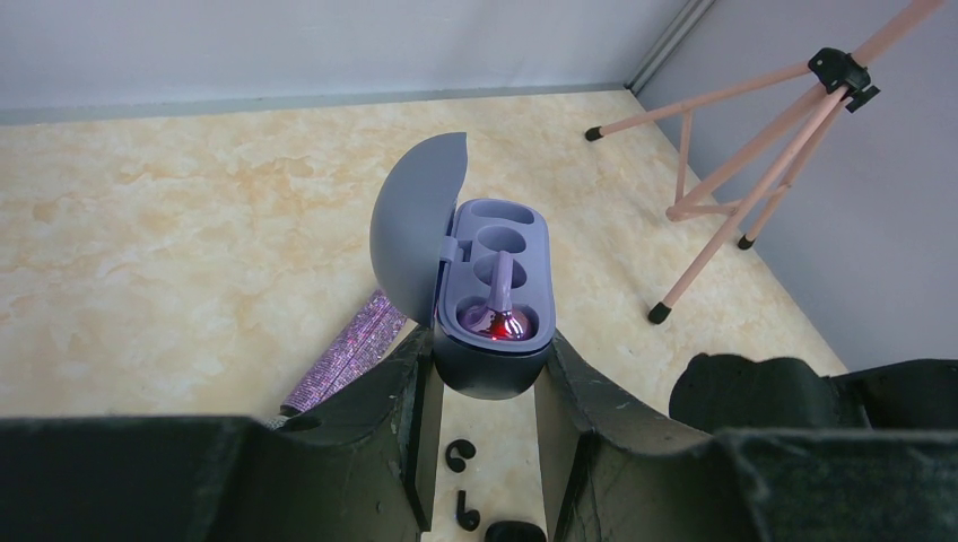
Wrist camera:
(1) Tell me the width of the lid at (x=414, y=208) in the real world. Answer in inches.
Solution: 0.7 inches
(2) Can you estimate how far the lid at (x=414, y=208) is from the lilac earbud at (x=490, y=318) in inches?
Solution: 1.2 inches
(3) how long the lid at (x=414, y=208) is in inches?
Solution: 1.7 inches
